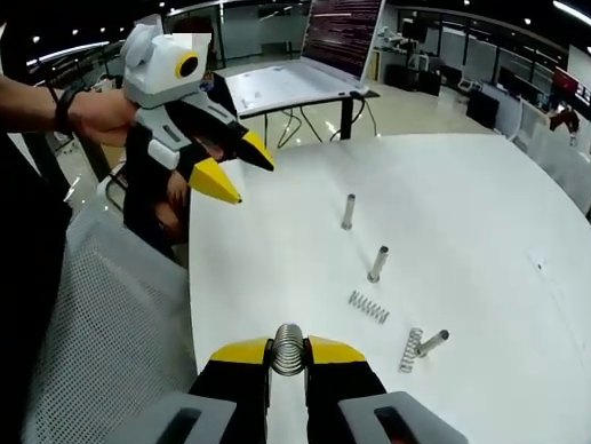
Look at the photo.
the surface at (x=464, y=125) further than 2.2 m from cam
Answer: Yes.
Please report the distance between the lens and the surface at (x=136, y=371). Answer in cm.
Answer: About 17.0 cm.
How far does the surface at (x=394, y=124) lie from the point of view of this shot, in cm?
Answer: About 260.5 cm.
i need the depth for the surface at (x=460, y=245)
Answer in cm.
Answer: About 32.8 cm.
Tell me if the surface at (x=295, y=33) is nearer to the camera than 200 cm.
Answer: No.
